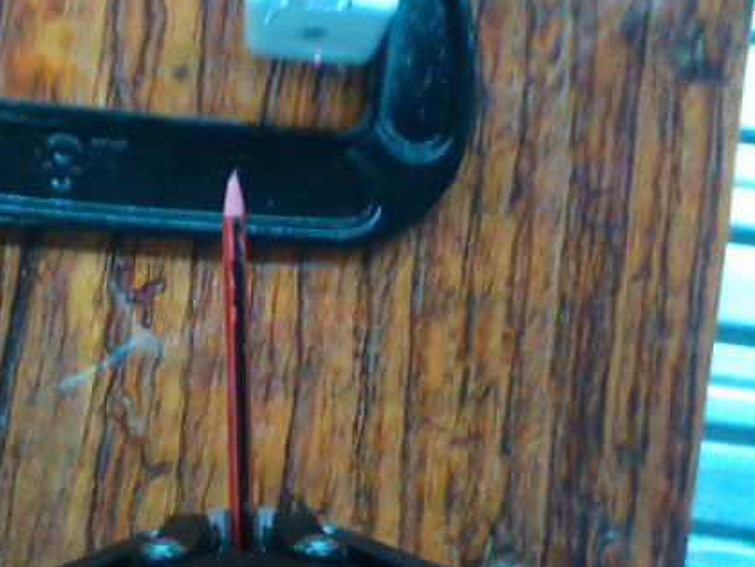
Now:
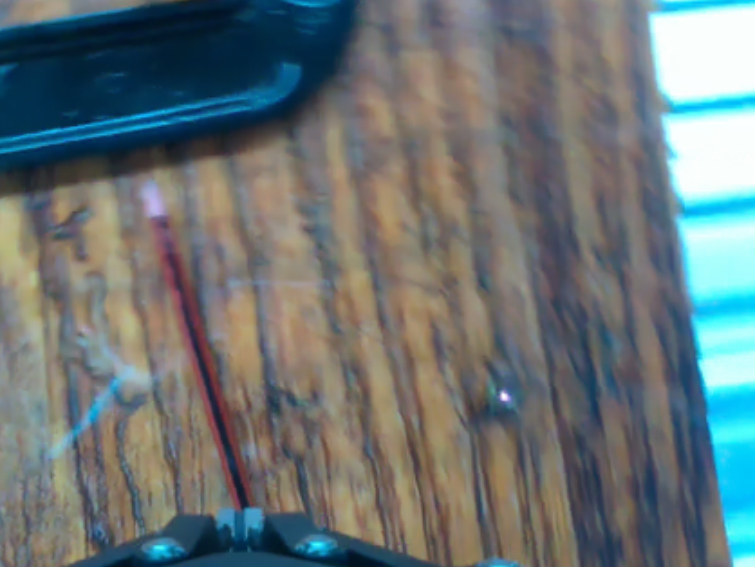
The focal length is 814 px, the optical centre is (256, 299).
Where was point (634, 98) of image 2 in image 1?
[689, 314]
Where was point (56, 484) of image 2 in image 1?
[67, 525]
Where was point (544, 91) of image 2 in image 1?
[608, 286]
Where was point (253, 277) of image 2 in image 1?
[297, 383]
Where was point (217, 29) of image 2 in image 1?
[324, 156]
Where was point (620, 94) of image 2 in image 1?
[676, 306]
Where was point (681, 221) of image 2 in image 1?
[705, 443]
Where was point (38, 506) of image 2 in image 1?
[45, 539]
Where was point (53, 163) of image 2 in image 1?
[142, 234]
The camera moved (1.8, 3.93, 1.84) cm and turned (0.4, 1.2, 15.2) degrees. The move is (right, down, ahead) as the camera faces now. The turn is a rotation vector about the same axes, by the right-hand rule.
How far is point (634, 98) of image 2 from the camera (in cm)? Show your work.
Same point in image 1: (689, 314)
Lens distortion: small
With the camera's turn undone = (689, 314) rotated by (-0.4, -1.2, -15.2) degrees = (657, 209)
Disparity in y = 209 - 98 = 111 px
Pixels from centre = 209 - 299 = -90 px
Depth = (focal length * move down - pixels from centre * move ahead) / disparity = (814 * 3.93 - (-90) * 1.84) / 111 = (3199.02 - (-165.6)) / 111 = 3364.62 / 111 = 30.3 cm
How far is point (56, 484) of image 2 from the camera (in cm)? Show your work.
Same point in image 1: (67, 525)
Lens distortion: small
With the camera's turn undone = (67, 525) rotated by (-0.4, -1.2, -15.2) degrees = (116, 576)
Disparity in y = 576 - 484 = 92 px
Pixels from centre = 576 - 299 = 277 px
Depth = (focal length * move down - pixels from centre * move ahead) / disparity = (814 * 3.93 - 277 * 1.84) / 92 = (3199.02 - 509.68) / 92 = 2689.34 / 92 = 29.2 cm
